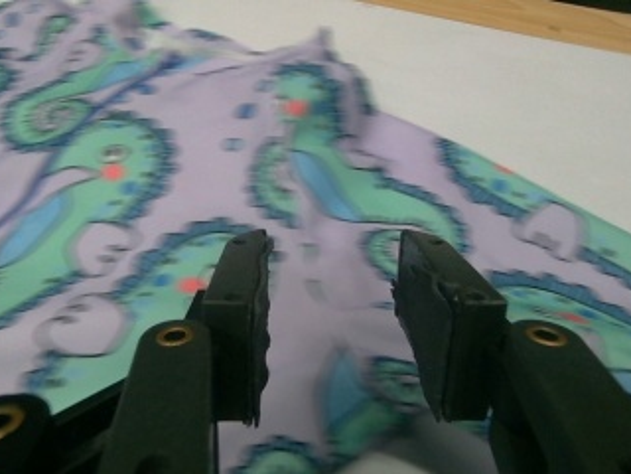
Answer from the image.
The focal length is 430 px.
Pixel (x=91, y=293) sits 144mm from the camera.
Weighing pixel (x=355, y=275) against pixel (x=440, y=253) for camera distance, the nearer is pixel (x=440, y=253).
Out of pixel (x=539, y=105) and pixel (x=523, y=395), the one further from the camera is pixel (x=539, y=105).
